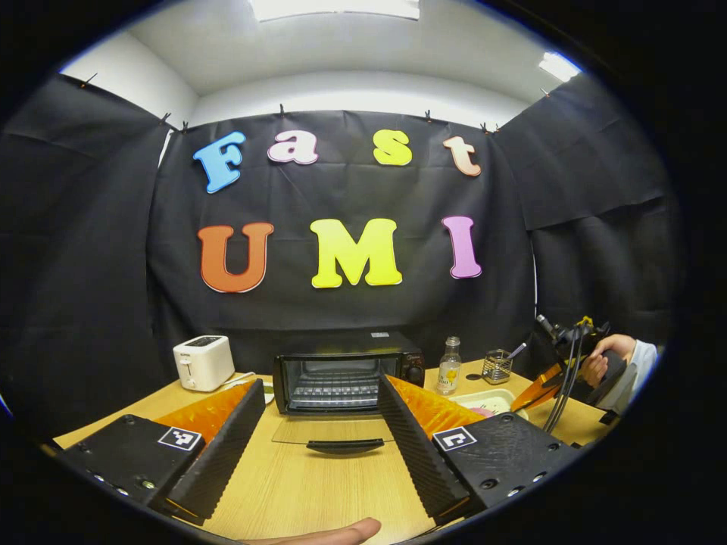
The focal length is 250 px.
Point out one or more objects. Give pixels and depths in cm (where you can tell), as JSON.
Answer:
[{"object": "toaster", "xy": [203, 361], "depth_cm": 50.1}, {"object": "open oven", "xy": [347, 373], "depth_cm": 62.1}, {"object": "bottle", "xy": [448, 367], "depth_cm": 55.1}, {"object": "desk", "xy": [304, 485]}]

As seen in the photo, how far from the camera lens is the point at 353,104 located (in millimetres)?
1008

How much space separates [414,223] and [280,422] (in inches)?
34.57

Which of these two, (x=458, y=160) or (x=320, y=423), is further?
(x=458, y=160)

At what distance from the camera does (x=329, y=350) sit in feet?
1.65

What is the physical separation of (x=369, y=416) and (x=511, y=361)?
1.367ft

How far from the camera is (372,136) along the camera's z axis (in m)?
0.96

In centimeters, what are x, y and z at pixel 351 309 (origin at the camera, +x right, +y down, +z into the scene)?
(-3.9, 14.7, 84.2)

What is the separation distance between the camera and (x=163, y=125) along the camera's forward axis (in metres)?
0.64

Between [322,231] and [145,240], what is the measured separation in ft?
2.35

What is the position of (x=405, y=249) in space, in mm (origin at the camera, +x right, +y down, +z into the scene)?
(161, -99, 909)

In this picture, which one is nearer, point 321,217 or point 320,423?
point 320,423

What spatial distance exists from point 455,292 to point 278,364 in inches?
28.06

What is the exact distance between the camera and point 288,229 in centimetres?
86.5

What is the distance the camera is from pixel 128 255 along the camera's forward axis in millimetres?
556

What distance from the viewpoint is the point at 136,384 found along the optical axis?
1.607 feet

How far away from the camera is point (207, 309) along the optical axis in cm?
75.2
